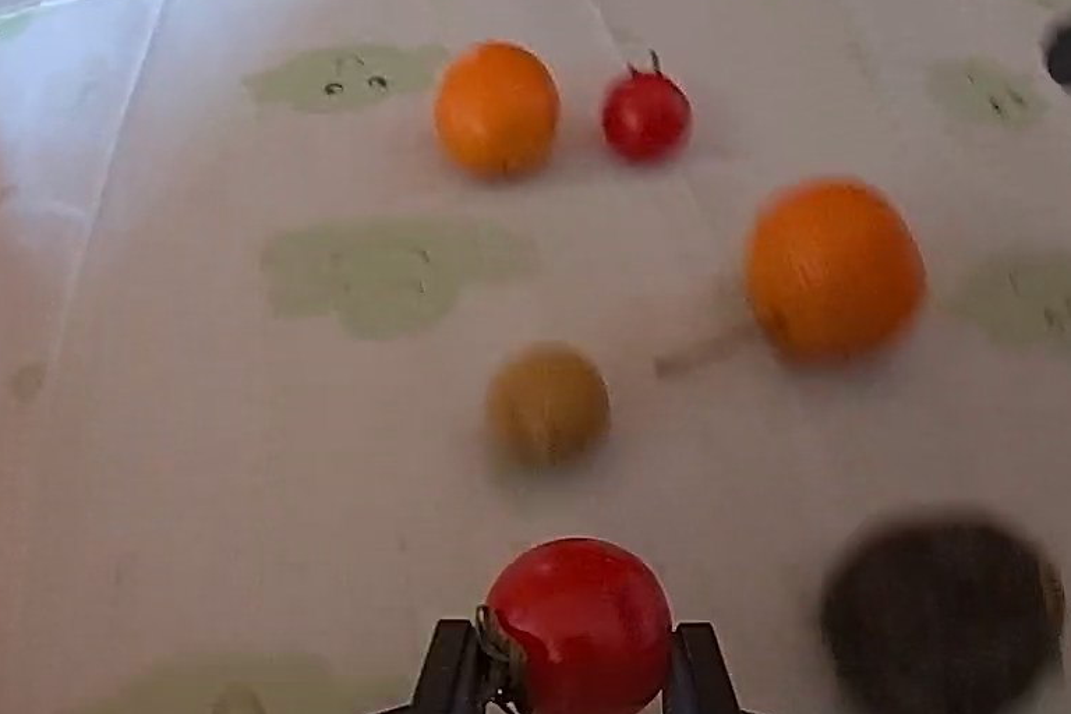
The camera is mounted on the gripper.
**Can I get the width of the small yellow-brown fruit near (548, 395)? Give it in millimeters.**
The small yellow-brown fruit near (548, 395) measures 23 mm across.

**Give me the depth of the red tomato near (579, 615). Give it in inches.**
The range from the camera to the red tomato near (579, 615) is 4.3 in.

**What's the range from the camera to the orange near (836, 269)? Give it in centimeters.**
From where the picture was taken, the orange near (836, 269) is about 17.5 cm away.

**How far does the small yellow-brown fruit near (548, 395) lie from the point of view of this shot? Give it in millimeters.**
From the lens, the small yellow-brown fruit near (548, 395) is about 162 mm away.

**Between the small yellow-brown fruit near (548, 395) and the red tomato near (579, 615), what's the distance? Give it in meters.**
The red tomato near (579, 615) lies at a distance from the small yellow-brown fruit near (548, 395) of about 0.061 m.

